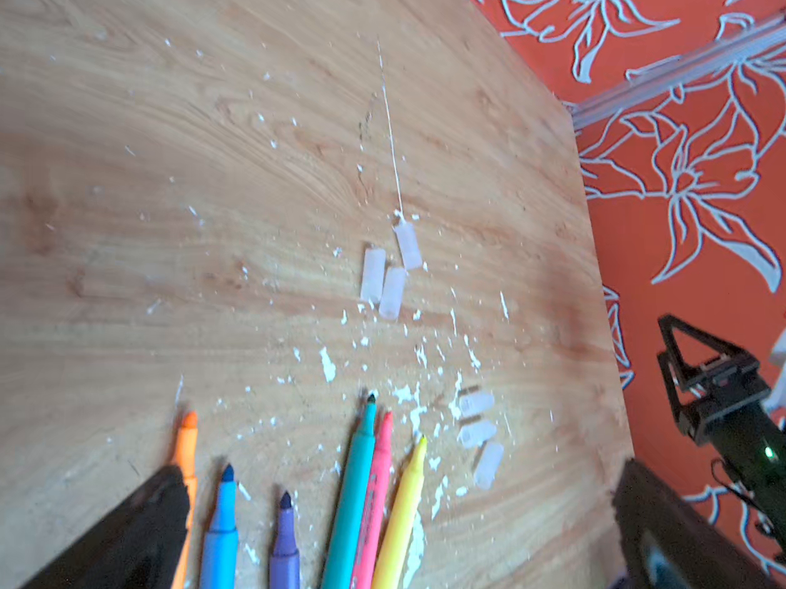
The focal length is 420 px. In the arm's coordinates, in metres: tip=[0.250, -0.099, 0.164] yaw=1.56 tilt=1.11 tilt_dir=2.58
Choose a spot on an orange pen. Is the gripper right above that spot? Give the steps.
Orange pen: at (187, 433)
Where the gripper would land: (145, 464)
Gap right in the picture ≈ 0.012 m
Gap up in the picture ≈ 0.012 m
Picture right, in the arm's axes = (cos(yaw), sin(yaw)) = (cos(1.56), sin(1.56)) = (0.011, 1.000)
Picture up, in the arm's axes = (-sin(yaw), cos(yaw)) = (-1.000, 0.011)
Move = gap right × picture right + gap up × picture up = 0.012 × (0.011, 1.000) + 0.012 × (-1.000, 0.011) = (-0.012, 0.012) m
Target = tip + move = (0.250, -0.099) + (-0.012, 0.012) = (0.238, -0.087) m
Length of the move = √((-0.012)² + 0.012²) = 0.017 m
Lined up (within 0.02 m)? 0.017 < 0.02, so yes
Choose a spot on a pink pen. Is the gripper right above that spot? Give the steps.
Pink pen: at (382, 456)
Where the gripper would land: (145, 464)
Gap right in the picture ≈ 0.142 m
Gap up in the picture ≈ 0.000 m
Picture right, in the arm's axes = (cos(yaw), sin(yaw)) = (cos(1.56), sin(1.56)) = (0.011, 1.000)
Picture up, in the arm's axes = (-sin(yaw), cos(yaw)) = (-1.000, 0.011)
Move = gap right × picture right + gap up × picture up = 0.142 × (0.011, 1.000) + 0.000 × (-1.000, 0.011) = (0.002, 0.142) m
Target = tip + move = (0.250, -0.099) + (0.002, 0.142) = (0.252, 0.043) m
Length of the move = √(0.002² + 0.142²) = 0.142 m
Lined up (within 0.02 m)? 0.142 ≥ 0.02, so no
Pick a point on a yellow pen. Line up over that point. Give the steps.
Yellow pen: at (408, 496)
Where the gripper would land: (145, 464)
Gap right in the picture ≈ 0.169 m
Gap up in the picture ≈ -0.024 m
Picture right, in the arm's axes = (cos(yaw), sin(yaw)) = (cos(1.56), sin(1.56)) = (0.011, 1.000)
Picture up, in the arm's axes = (-sin(yaw), cos(yaw)) = (-1.000, 0.011)
Move = gap right × picture right + gap up × picture up = 0.169 × (0.011, 1.000) + (-0.024) × (-1.000, 0.011) = (0.026, 0.169) m
Target = tip + move = (0.250, -0.099) + (0.026, 0.169) = (0.276, 0.070) m
Length of the move = √(0.026² + 0.169²) = 0.171 m
Lined up to begin with (within 0.02 m)? 0.171 ≥ 0.02, so no
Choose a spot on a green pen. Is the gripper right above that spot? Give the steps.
Green pen: at (341, 550)
Where the gripper would land: (145, 464)
Gap right in the picture ≈ 0.111 m
Gap up in the picture ≈ -0.046 m
Picture right, in the arm's axes = (cos(yaw), sin(yaw)) = (cos(1.56), sin(1.56)) = (0.011, 1.000)
Picture up, in the arm's axes = (-sin(yaw), cos(yaw)) = (-1.000, 0.011)
Move = gap right × picture right + gap up × picture up = 0.111 × (0.011, 1.000) + (-0.046) × (-1.000, 0.011) = (0.047, 0.110) m
Target = tip + move = (0.250, -0.099) + (0.047, 0.110) = (0.297, 0.011) m
Length of the move = √(0.047² + 0.110²) = 0.120 m
Lined up (within 0.02 m)? 0.120 ≥ 0.02, so no
